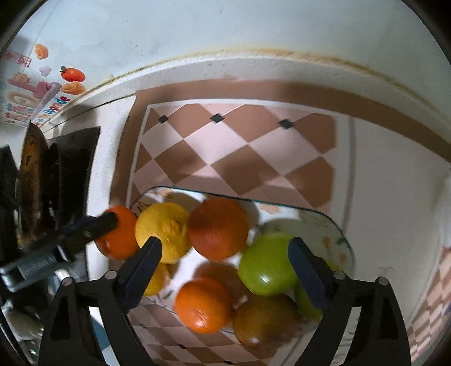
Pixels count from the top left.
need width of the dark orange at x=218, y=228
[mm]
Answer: About 50 mm
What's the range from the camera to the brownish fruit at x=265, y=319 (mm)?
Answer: About 110 mm
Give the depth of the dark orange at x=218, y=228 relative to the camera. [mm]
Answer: About 125 mm
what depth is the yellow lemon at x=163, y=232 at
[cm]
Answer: About 13.8 cm
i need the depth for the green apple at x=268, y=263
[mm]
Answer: About 121 mm
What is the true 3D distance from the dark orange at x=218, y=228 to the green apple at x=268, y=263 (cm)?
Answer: About 4.6 cm
